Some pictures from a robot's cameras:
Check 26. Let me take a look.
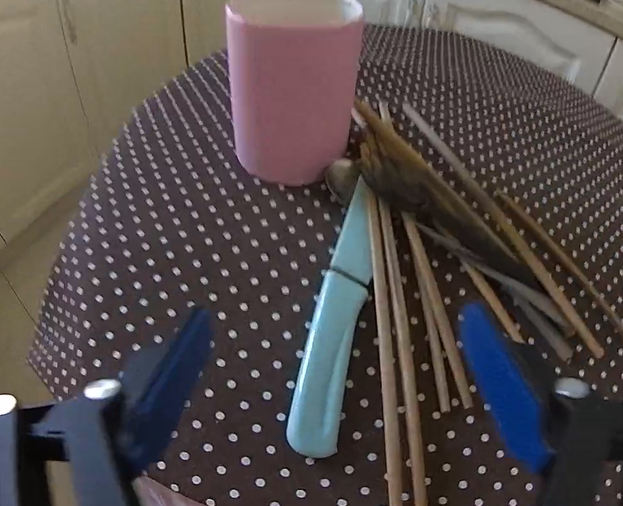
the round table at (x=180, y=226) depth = 233mm.
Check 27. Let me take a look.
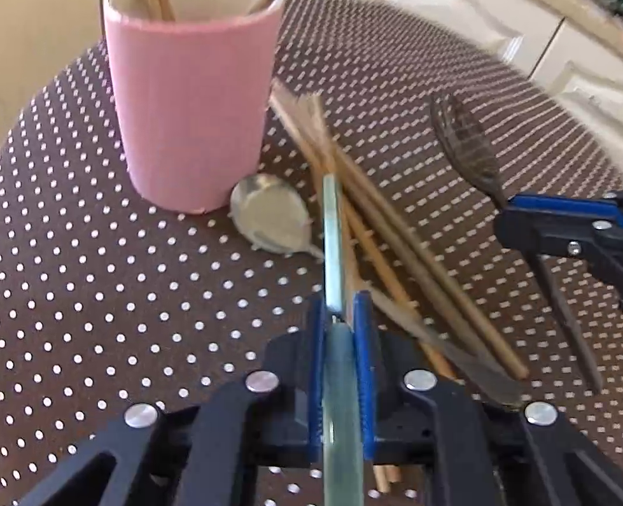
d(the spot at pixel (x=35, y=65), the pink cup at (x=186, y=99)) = 1142mm.
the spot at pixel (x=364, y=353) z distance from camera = 93mm.
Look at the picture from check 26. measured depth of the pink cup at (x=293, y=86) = 205mm.
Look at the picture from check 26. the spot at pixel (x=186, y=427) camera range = 159mm.
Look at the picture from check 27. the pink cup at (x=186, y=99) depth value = 138mm.
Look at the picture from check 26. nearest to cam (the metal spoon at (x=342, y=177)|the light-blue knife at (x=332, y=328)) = The light-blue knife.
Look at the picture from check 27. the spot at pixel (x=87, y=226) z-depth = 181mm.
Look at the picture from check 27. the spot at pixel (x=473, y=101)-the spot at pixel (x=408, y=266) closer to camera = The spot at pixel (x=408, y=266).
